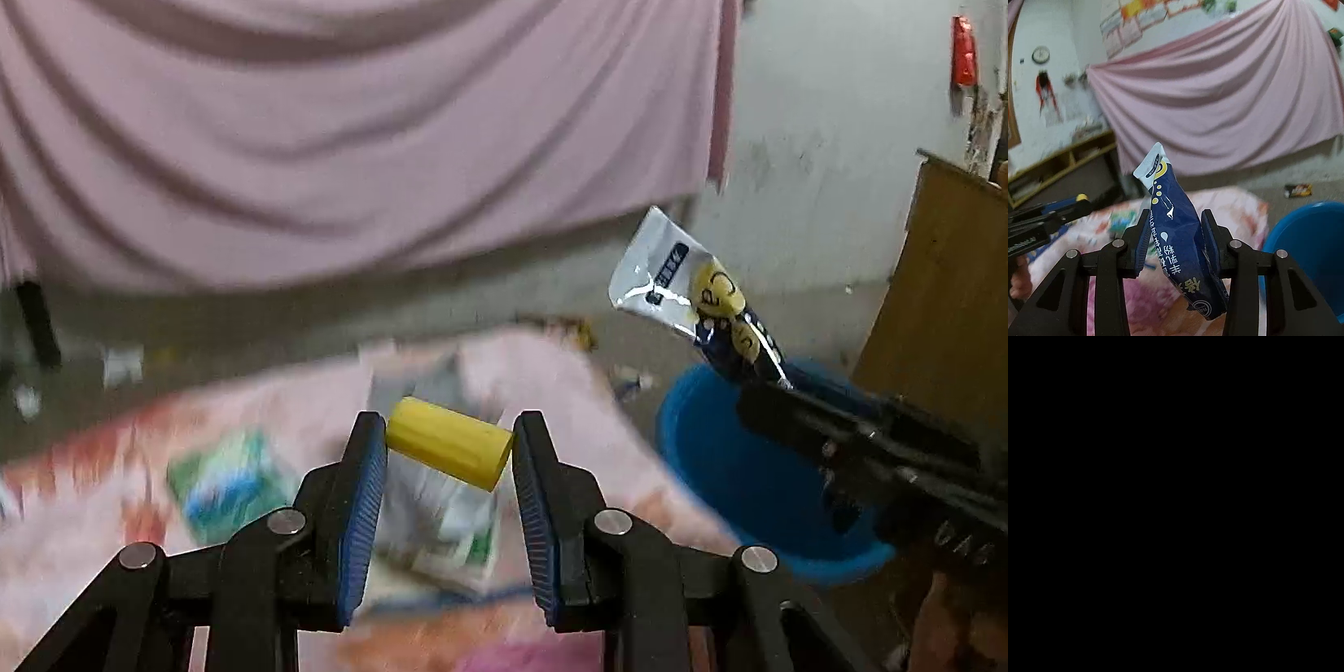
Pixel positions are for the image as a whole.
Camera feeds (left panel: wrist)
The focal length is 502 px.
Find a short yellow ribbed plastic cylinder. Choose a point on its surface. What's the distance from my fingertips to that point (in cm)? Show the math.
Where the fingertips would meet: pixel (443, 431), depth: about 13.1 cm
Short yellow ribbed plastic cylinder: pixel (450, 454), depth: about 11.0 cm
Ahead = object depth - fingertip depth = 11.0 - 13.1 = -2.1 cm
Right of the fingertips: about 0.2 cm
Down from the fingertips: about 0.0 cm
Distance = sqrt(ahead^2 + right^2 + down^2) = sqrt((-2.1)^2 + 0.2^2 + 0.0^2) = 2.1 cm
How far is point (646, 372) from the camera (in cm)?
117.8
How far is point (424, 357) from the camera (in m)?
0.351
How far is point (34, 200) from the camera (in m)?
0.767
